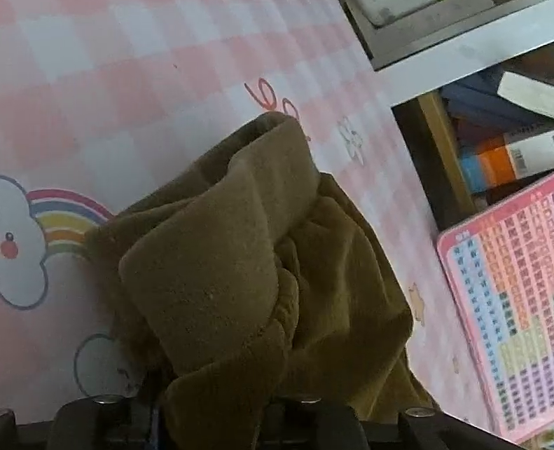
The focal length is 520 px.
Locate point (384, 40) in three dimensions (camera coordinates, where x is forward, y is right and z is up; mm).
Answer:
(565, 126, 209)

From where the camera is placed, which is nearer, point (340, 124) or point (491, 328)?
point (340, 124)

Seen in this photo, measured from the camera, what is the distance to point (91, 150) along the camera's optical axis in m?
0.168

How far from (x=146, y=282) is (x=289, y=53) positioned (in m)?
0.264

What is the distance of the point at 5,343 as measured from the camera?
0.121 m

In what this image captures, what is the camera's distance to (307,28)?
0.389 meters

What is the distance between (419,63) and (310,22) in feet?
0.483

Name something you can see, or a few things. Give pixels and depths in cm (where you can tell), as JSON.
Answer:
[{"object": "pink tablet", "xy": [551, 293], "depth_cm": 52.1}, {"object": "brown garment", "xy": [228, 257]}]

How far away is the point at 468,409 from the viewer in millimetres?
479

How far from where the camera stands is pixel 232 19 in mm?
284

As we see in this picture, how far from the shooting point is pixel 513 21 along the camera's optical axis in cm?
44.0

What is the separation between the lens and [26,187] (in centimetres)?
14.1

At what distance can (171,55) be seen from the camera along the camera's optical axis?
0.223 m

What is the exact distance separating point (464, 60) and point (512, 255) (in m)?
0.201

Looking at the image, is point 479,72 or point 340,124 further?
point 479,72

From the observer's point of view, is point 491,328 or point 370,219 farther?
point 491,328

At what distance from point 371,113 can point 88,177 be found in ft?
1.099

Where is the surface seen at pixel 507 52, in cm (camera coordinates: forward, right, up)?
(45.5, 22.6, 16.7)
